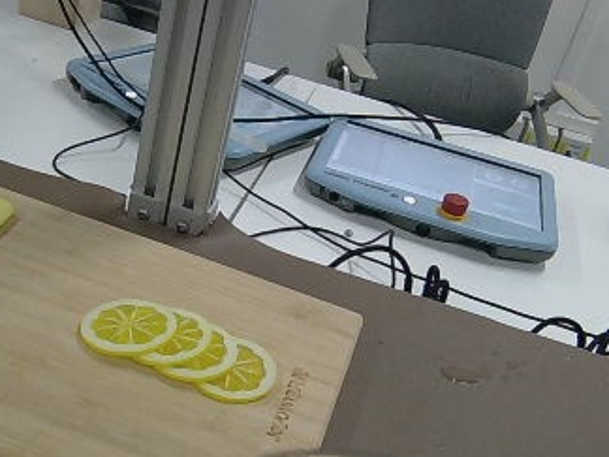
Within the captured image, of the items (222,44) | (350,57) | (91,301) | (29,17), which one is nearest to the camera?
(91,301)

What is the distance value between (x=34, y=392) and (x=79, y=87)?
691mm

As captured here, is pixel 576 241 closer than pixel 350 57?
Yes

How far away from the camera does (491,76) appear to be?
207.5 cm

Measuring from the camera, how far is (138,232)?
2.146 feet

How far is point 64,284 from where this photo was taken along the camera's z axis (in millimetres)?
562

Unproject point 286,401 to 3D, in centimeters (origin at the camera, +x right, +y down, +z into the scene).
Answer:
(-1.1, 10.4, 51.8)

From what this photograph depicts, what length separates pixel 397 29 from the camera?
2046 millimetres

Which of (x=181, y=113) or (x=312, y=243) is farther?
(x=312, y=243)

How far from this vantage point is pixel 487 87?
2.066 meters

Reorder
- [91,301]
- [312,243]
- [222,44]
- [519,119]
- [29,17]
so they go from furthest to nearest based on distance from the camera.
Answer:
[519,119], [29,17], [312,243], [222,44], [91,301]

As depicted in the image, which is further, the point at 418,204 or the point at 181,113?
the point at 418,204

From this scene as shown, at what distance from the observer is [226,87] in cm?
61.5

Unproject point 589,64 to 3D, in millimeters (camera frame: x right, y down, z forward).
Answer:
(783, -450, 2477)

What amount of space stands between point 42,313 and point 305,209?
0.490m

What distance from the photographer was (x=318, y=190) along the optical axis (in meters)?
1.013

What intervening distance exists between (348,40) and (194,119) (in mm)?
2001

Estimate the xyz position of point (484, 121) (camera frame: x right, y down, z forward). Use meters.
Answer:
(0.420, -0.251, 2.086)

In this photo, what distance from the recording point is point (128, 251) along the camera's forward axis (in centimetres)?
61.1

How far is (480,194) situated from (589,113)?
101.0 centimetres

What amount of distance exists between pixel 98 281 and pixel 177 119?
5.36 inches

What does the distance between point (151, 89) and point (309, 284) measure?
186mm

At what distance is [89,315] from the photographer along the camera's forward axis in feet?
1.763
